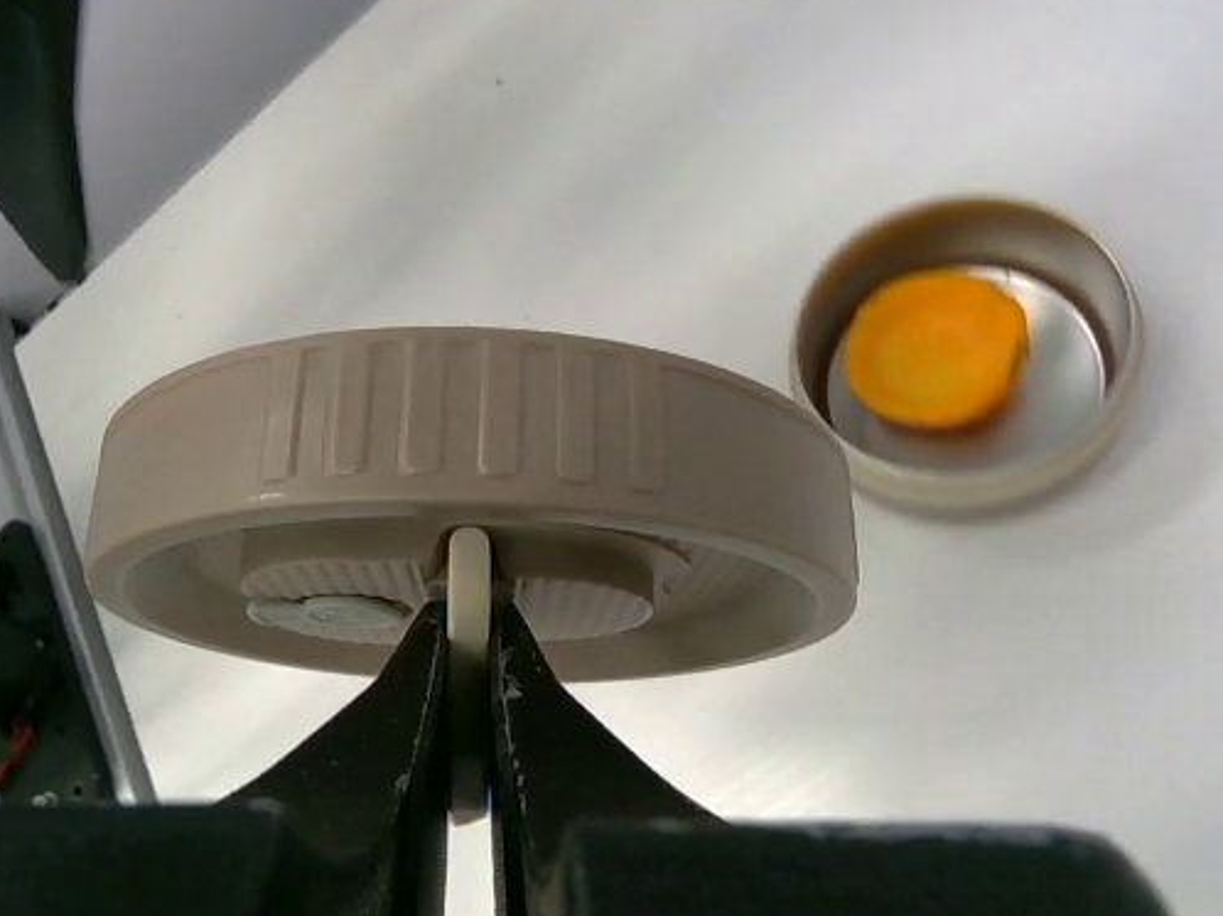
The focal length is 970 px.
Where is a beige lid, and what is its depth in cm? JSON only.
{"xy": [661, 502], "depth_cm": 10.8}
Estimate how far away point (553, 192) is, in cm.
49.5
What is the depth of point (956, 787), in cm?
33.7
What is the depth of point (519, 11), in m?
0.544
